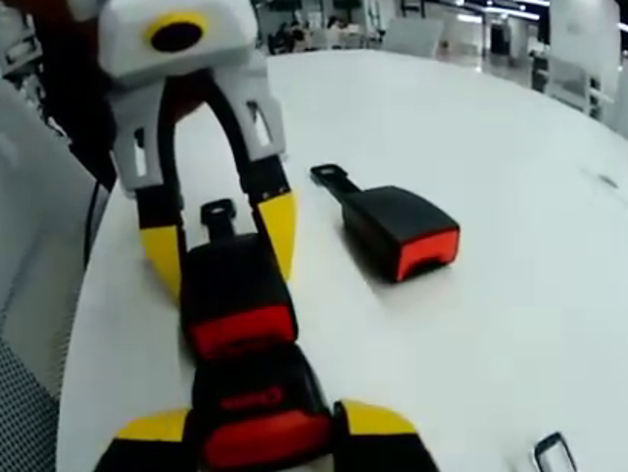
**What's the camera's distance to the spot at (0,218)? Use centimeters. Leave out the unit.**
15.4

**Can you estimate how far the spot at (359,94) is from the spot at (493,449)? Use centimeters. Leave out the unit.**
60.4

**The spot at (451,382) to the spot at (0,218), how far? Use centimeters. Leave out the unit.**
30.6

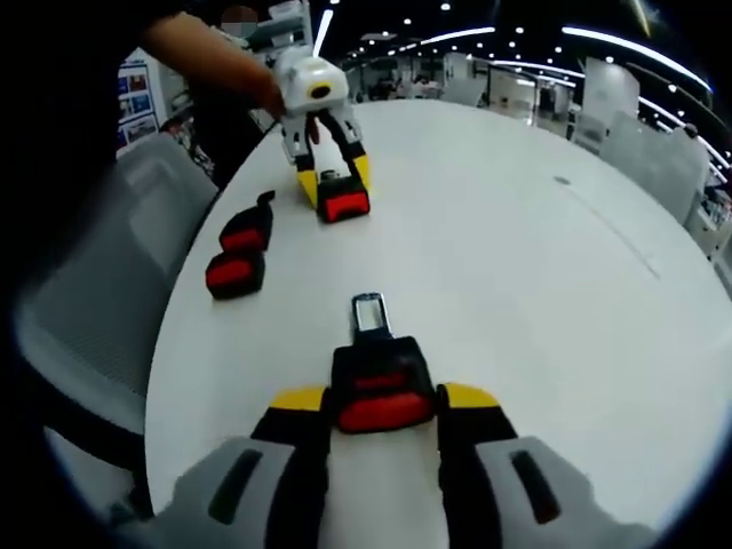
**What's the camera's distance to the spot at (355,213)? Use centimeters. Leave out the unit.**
24.4

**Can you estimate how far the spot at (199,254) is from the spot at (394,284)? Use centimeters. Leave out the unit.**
24.2

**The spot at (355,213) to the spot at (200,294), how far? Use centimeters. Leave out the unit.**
18.0

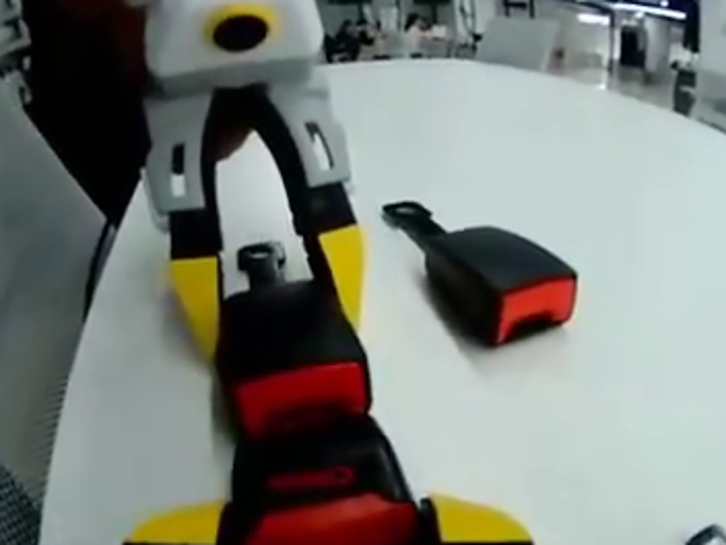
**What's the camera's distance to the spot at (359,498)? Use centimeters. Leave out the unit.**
10.0

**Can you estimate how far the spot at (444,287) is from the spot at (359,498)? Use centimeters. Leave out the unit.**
13.0

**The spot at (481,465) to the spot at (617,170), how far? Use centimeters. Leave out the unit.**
41.1

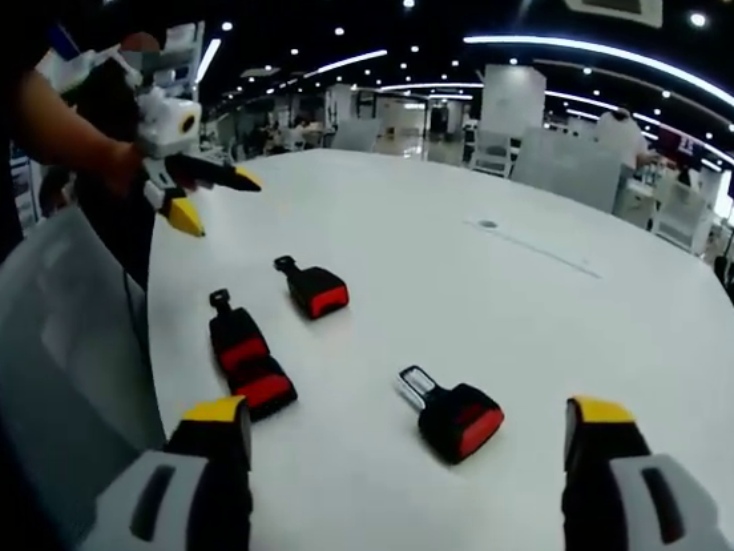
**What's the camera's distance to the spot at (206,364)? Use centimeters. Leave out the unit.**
23.8

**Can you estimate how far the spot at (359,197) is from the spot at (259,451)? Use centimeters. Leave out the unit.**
62.5

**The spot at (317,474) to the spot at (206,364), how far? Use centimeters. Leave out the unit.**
15.7

